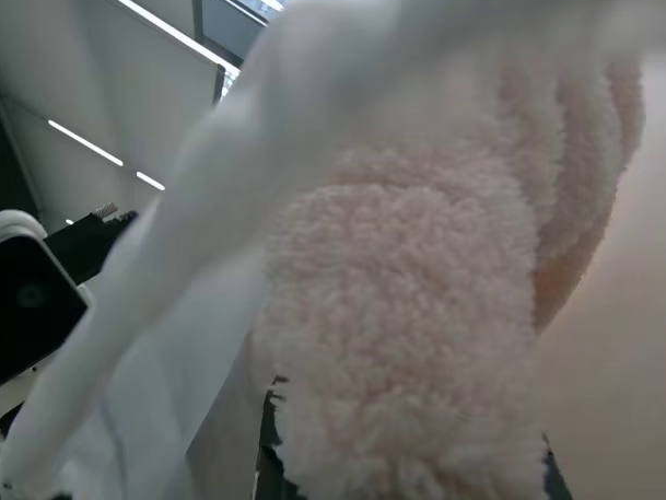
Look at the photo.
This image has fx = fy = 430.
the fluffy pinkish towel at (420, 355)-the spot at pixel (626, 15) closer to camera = The fluffy pinkish towel at (420, 355)
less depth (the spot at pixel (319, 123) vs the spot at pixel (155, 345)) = The spot at pixel (319, 123)
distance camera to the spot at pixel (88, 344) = 12 centimetres
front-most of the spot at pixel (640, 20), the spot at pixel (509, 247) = The spot at pixel (509, 247)
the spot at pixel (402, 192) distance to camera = 6 centimetres
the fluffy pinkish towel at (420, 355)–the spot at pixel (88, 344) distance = 10 centimetres
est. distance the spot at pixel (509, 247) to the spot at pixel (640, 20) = 11 centimetres
